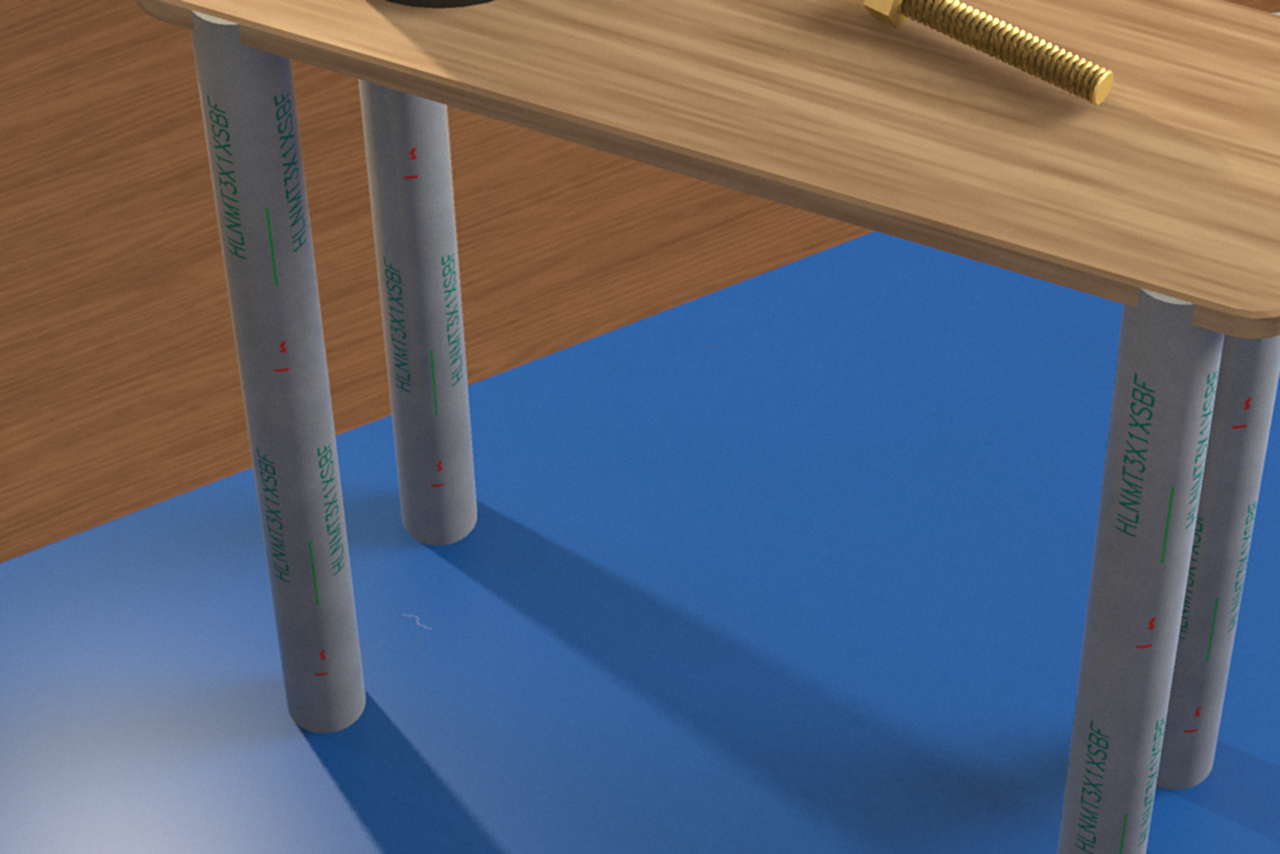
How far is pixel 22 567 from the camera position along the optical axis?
1029mm

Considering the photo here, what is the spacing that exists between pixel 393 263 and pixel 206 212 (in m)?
1.41

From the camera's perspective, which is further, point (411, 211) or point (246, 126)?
point (411, 211)

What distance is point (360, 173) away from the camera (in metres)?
2.36

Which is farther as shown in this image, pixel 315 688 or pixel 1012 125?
pixel 315 688

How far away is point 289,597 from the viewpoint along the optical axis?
0.95 m

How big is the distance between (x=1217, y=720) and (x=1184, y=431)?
20.7 cm

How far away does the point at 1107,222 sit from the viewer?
0.75m

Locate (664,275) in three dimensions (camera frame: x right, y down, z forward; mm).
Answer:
(15, -94, 2295)

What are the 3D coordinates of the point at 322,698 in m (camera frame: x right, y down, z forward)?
(-0.084, 0.072, 0.978)

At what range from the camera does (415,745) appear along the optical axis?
0.99 m

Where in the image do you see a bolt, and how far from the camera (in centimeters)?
(1000, 43), 77.7 centimeters

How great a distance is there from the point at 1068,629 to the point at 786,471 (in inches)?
3.74

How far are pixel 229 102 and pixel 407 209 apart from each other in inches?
4.80

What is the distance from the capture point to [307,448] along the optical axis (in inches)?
35.60

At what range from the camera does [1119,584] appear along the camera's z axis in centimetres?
80.8

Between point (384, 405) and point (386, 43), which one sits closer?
point (386, 43)

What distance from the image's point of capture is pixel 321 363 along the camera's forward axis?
2.919 ft
